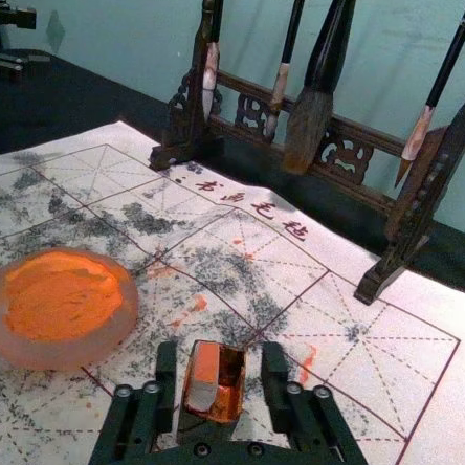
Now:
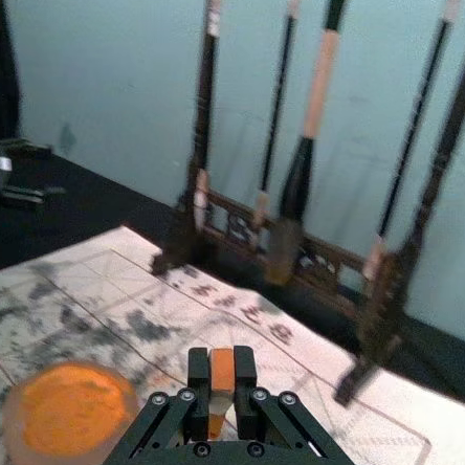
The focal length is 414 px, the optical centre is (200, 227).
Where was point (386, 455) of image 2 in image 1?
[414, 350]
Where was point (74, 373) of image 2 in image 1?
[65, 261]
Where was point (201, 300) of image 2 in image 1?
[206, 195]
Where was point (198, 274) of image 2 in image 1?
[203, 171]
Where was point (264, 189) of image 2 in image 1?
[288, 60]
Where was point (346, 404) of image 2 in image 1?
[368, 303]
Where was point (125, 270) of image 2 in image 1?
[121, 164]
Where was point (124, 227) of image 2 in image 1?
[119, 122]
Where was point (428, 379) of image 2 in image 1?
[456, 280]
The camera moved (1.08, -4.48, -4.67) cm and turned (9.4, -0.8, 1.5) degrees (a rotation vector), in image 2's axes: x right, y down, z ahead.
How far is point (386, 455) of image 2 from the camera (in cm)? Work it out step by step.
Match in image 1: (414, 350)
Lens distortion: small
Without the rotation = (414, 350) rotated by (-9.4, 0.8, -1.5) degrees = (440, 423)
Shift in x = 440 − 386 = 54 px
Pixels from centre = 440 − 200 = 240 px
Depth = (focal length × move right − pixels from centre × move ahead) ÷ shift = (414 × 1.08 − 240 × (-4.67)) ÷ 54 = (447.12 − (-1120.8)) ÷ 54 = 1567.92 ÷ 54 = 29.0 cm
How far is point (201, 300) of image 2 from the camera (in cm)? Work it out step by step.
Match in image 1: (206, 195)
Lens distortion: small
Without the rotation = (206, 195) rotated by (-9.4, 0.8, -1.5) degrees = (212, 263)
Shift in y = 263 − 300 = -37 px
Pixels from centre = 263 − 227 = 36 px
Depth = (focal length × move down − pixels from centre × move ahead) ÷ shift = (414 × (-4.48) − 36 × (-4.67)) ÷ (-37) = (-1854.72 − (-168.12)) ÷ (-37) = -1686.6 ÷ (-37) = 45.6 cm
